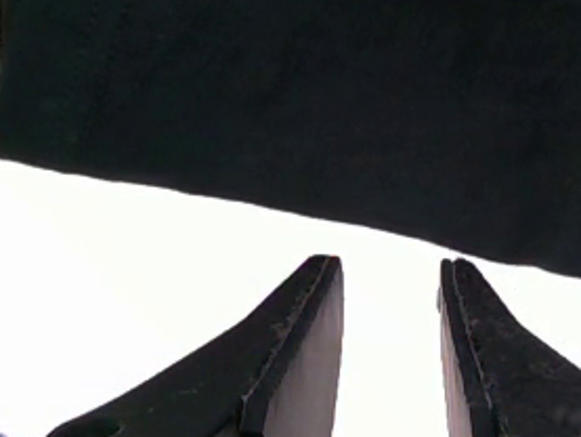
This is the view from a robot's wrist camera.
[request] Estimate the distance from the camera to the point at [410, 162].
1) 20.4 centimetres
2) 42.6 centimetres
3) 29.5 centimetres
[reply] 1)
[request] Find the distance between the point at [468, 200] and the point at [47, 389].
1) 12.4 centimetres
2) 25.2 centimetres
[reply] 1)
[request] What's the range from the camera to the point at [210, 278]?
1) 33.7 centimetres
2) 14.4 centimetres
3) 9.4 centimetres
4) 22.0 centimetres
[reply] 4)
